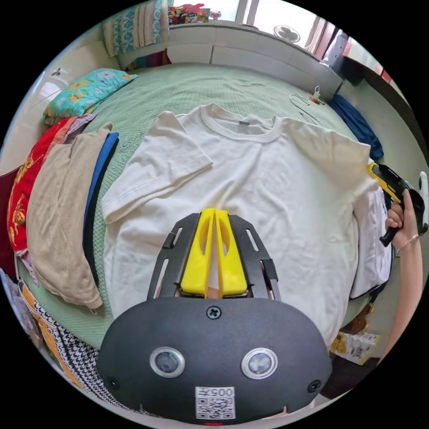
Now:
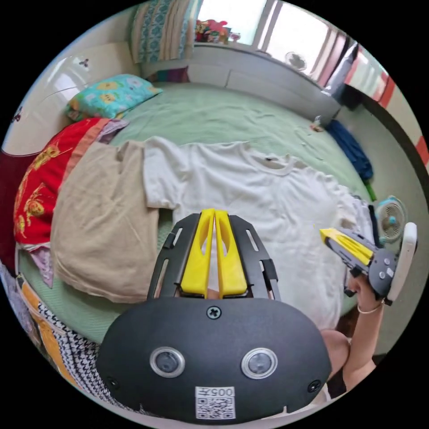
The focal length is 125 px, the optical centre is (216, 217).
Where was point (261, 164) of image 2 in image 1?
[237, 131]
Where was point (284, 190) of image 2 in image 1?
[268, 161]
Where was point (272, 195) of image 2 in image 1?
[246, 168]
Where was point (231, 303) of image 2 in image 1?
on the gripper
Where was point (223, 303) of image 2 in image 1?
on the gripper
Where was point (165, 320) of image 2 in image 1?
on the gripper
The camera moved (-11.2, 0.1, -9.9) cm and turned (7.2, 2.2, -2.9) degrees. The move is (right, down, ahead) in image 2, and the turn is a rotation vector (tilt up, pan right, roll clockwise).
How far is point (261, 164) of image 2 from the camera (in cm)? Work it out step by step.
Match in image 1: (237, 131)
Lens distortion: too large to triangulate
Depth by eye: about 40.2 cm
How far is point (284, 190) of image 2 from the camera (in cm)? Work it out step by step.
Match in image 1: (268, 161)
Lens distortion: too large to triangulate
Depth by eye: about 37.5 cm
